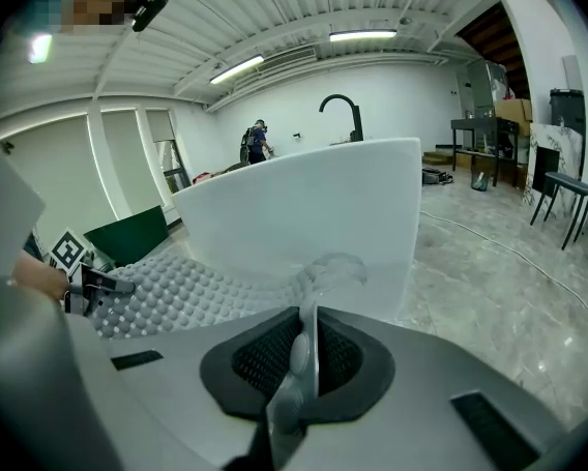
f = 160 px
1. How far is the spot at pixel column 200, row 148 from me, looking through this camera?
334.6 cm
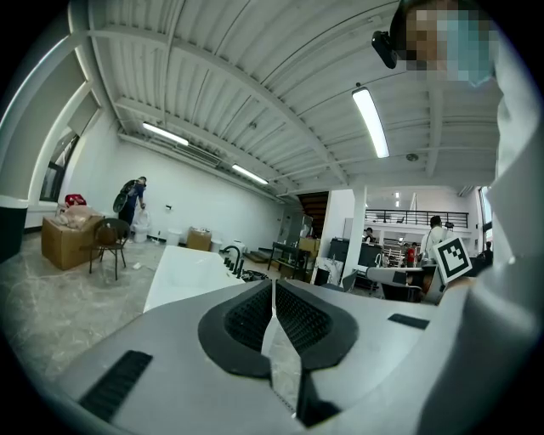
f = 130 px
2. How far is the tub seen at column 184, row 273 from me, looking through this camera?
123.6 cm
